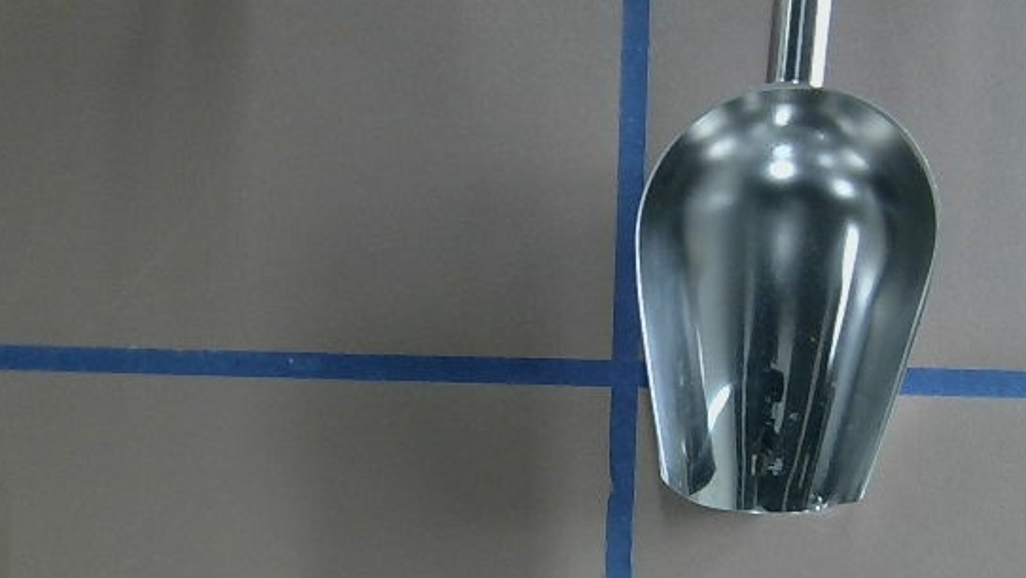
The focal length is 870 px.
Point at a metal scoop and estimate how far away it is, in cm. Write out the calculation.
Location: (788, 220)
Edge pixels: (642, 205), (934, 205)
Apparent size = 934 − 642 = 292 px
Physical size ≈ 9.4 cm
Distance = focal length × physical size ÷ apparent size = 870 × 9.4 ÷ 292 = 28.0 cm
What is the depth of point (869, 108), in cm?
27.5
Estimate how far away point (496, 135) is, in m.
0.333
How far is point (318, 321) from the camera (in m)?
0.335
